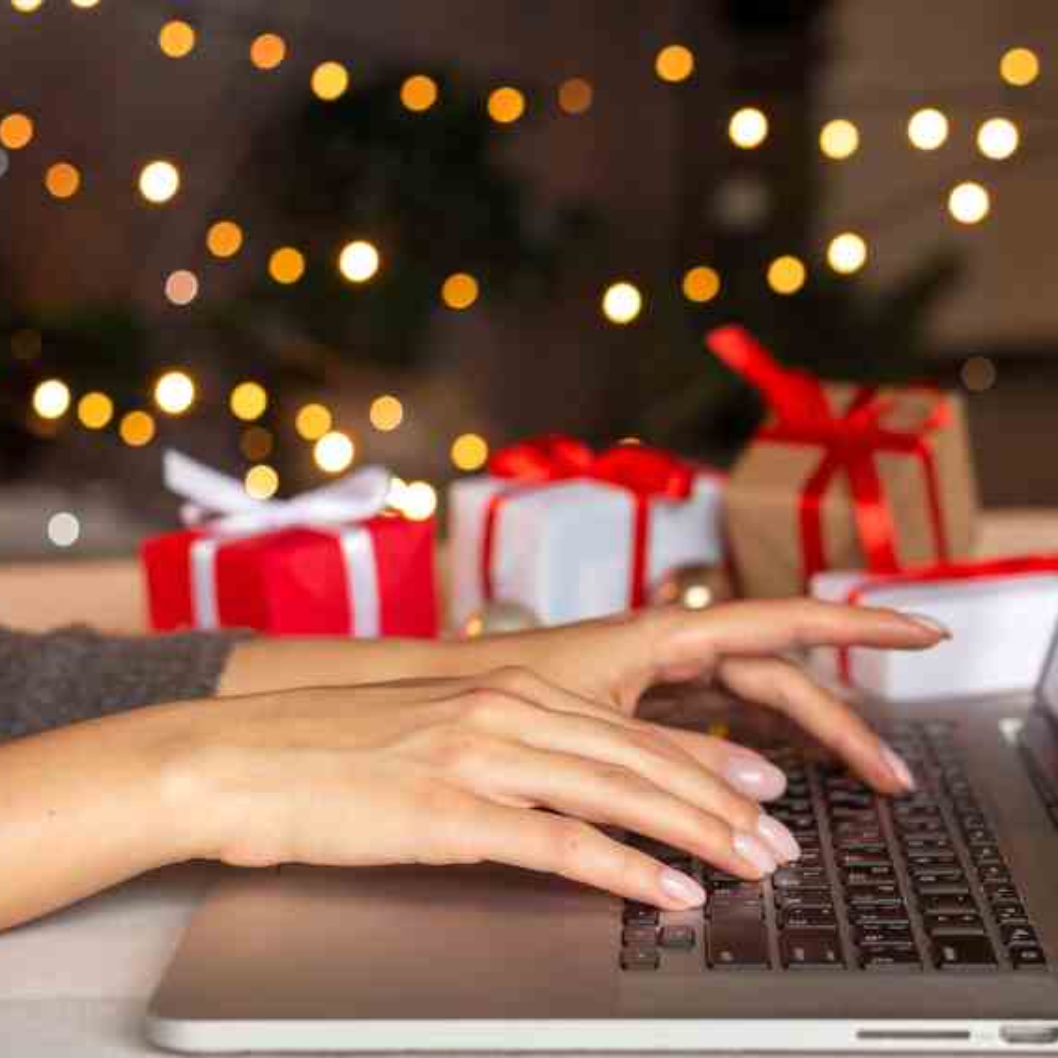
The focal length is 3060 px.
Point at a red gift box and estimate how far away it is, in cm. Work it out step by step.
Pixel: (292, 561)
Edges: (142, 550), (434, 572)
Apparent size = √((434 − 142)² + (572 − 550)²) = 293 px
True size ≈ 10.5 cm
Depth = focal length × true size / apparent size = 3060 × 10.5 / 293 = 109.7 cm
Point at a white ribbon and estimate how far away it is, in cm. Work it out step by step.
Pixel: (260, 516)
Edges: (182, 513), (376, 548)
Apparent size = √((376 − 182)² + (548 − 513)²) = 197 px
True size ≈ 7.1 cm
Depth = focal length × true size / apparent size = 3060 × 7.1 / 197 = 110.3 cm
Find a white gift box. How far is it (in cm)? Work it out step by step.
Pixel: (572, 544)
Edges: (453, 554), (720, 531)
Apparent size = √((720 − 453)² + (554 − 531)²) = 268 px
True size ≈ 10.2 cm
Depth = focal length × true size / apparent size = 3060 × 10.2 / 268 = 116.5 cm
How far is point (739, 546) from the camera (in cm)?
117.4
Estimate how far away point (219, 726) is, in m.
0.858
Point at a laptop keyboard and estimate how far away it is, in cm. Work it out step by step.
Pixel: (855, 883)
Edges: (623, 928), (1000, 853)
Apparent size = √((1000 − 623)² + (928 − 853)²) = 384 px
True size ≈ 10.7 cm
Depth = focal length × true size / apparent size = 3060 × 10.7 / 384 = 85.3 cm
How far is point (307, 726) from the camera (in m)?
0.860
